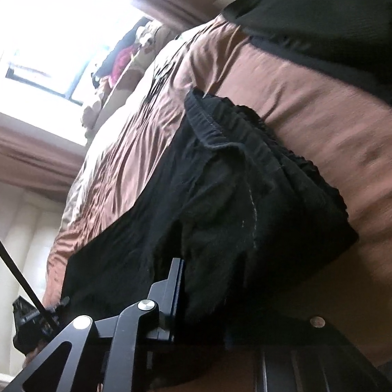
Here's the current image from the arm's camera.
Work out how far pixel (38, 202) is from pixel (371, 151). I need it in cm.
About 218.5 cm, straight-line.
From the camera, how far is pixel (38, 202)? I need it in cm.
Looks like 164.3 cm.
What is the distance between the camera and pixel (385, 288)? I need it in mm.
Around 71 mm.
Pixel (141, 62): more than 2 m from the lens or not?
No.
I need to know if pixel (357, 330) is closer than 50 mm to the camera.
No.
